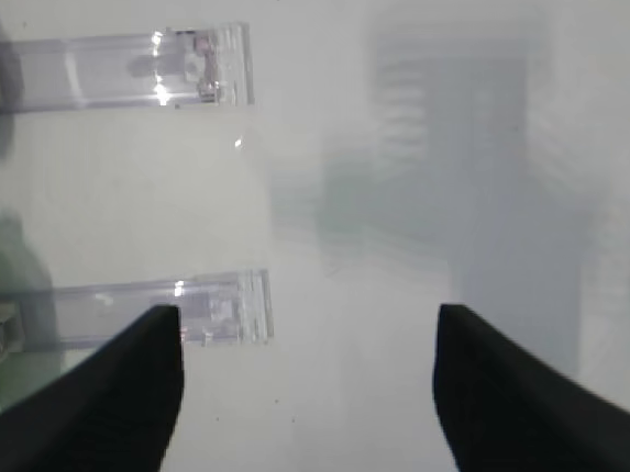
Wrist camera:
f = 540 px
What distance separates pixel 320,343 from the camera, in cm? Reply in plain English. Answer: The camera sees pixel 320,343 at a depth of 28.9 cm.
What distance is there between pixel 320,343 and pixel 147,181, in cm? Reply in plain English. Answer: Pixel 320,343 and pixel 147,181 are 12.3 cm apart.
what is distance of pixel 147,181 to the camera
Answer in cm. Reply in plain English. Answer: Relative to the camera, pixel 147,181 sits at a depth of 27.0 cm.
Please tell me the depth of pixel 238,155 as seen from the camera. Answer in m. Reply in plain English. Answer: The distance between the lens and pixel 238,155 is 0.267 m.
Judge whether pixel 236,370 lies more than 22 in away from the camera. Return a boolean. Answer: false
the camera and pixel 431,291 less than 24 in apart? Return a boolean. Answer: true
